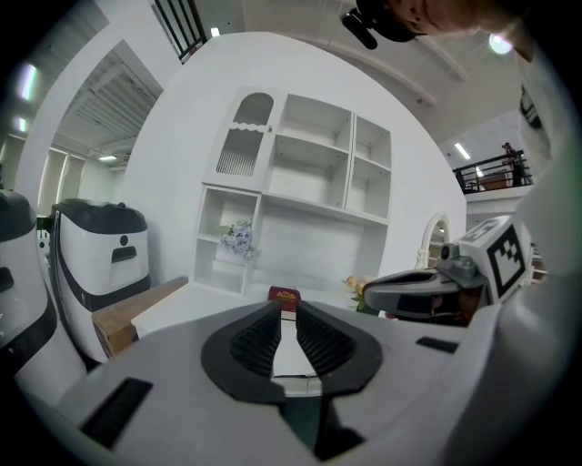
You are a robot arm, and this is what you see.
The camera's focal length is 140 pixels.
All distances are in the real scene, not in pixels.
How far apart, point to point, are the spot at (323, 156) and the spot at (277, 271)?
Approx. 76.5 cm.

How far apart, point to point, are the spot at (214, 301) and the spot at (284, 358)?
Approx. 37.6 cm.

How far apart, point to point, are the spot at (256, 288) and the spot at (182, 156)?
Approx. 108.5 cm.

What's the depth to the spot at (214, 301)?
Approx. 51.6 cm.

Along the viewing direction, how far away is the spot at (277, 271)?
Approx. 87.9 cm.

